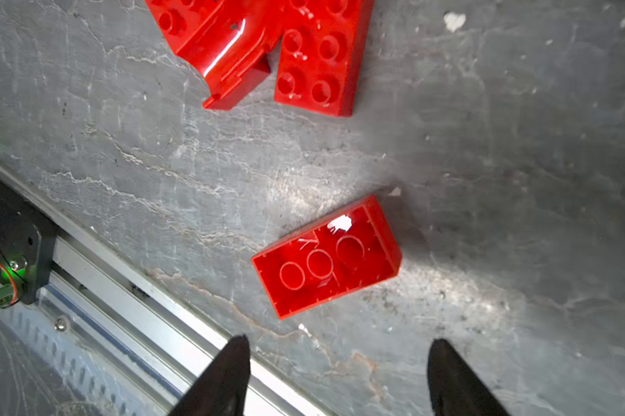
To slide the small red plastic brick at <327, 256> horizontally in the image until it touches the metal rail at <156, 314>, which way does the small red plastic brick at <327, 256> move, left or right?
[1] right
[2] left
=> 2
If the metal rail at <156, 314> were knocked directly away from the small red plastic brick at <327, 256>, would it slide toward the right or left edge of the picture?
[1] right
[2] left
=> 2
